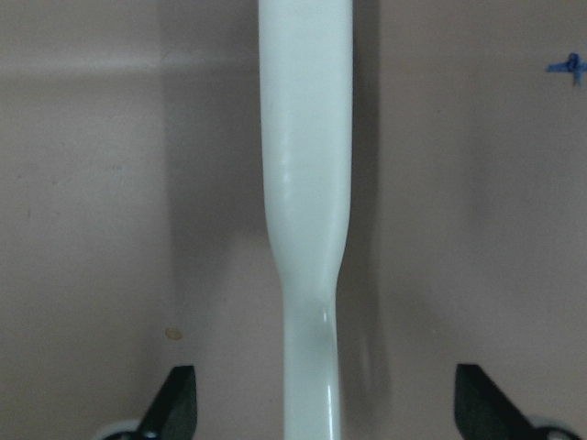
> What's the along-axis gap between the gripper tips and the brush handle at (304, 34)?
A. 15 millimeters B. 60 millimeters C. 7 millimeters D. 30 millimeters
D.
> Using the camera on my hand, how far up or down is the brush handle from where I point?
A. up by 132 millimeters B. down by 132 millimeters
A.
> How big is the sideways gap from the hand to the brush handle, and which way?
Left by 9 millimeters
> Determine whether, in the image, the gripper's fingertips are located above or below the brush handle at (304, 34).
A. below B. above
A.
